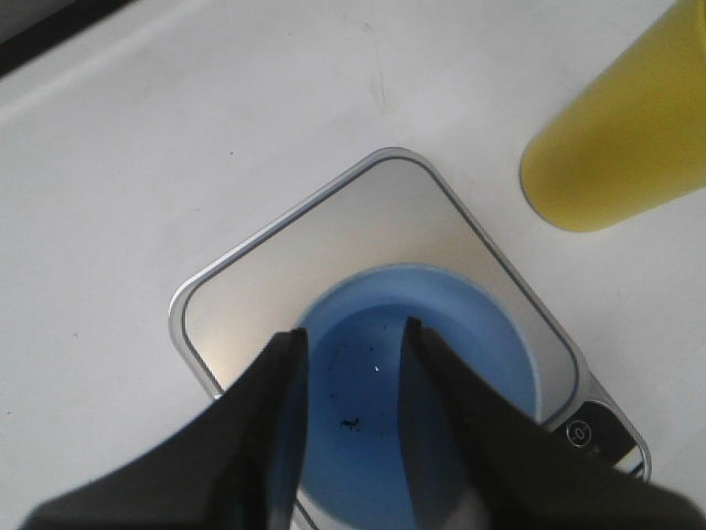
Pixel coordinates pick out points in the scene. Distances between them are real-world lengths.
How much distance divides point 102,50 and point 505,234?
0.237 m

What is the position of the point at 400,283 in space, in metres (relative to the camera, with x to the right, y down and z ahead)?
(0.014, 0.013, 0.158)

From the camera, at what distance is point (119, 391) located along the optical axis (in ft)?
0.850

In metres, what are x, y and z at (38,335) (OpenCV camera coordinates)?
(-0.151, 0.045, 0.261)

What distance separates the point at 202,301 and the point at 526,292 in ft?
0.470

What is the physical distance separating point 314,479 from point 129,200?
18.5 cm

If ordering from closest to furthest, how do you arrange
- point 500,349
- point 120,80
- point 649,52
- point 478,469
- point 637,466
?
point 478,469 → point 500,349 → point 649,52 → point 637,466 → point 120,80

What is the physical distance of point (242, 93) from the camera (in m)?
0.293

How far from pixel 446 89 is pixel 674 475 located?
0.229 metres

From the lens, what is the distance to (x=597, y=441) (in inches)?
9.77

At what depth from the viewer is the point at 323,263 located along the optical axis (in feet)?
0.781

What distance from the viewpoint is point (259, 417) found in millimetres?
79

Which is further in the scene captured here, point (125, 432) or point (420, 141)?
point (420, 141)

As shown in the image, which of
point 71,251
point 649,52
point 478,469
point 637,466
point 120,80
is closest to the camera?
point 478,469

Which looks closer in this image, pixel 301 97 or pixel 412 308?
pixel 412 308

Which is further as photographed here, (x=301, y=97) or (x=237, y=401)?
(x=301, y=97)

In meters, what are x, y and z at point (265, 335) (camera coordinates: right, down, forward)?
(-0.038, 0.040, 0.232)

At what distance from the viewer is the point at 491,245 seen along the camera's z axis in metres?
0.247

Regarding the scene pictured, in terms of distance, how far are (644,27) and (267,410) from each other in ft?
1.104

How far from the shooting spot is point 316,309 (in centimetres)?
15.5

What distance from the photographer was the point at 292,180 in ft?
0.934

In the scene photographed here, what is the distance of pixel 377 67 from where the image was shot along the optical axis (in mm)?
302

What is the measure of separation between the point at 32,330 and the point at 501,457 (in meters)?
0.260
